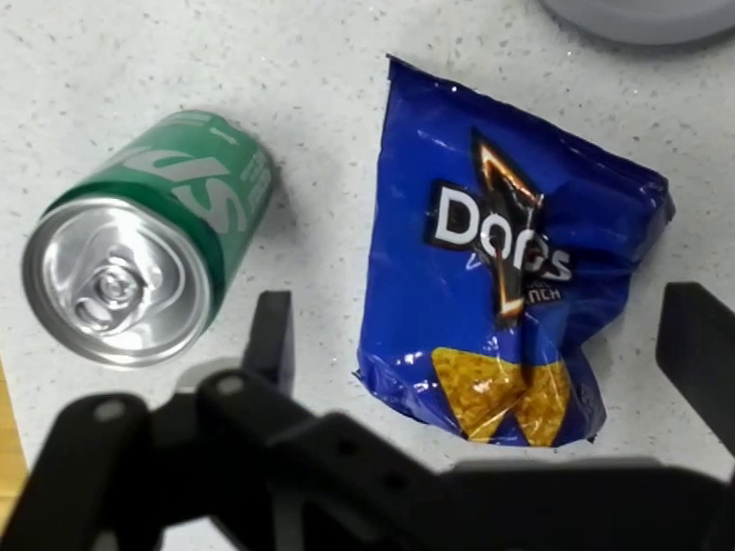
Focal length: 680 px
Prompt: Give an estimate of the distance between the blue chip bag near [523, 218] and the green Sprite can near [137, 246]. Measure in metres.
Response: I get 0.123 m.

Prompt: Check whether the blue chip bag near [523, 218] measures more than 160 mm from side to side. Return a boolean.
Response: False

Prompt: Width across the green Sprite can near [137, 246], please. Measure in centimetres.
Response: My estimate is 5.1 cm.

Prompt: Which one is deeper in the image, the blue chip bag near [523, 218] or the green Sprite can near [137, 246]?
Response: The blue chip bag is more distant.

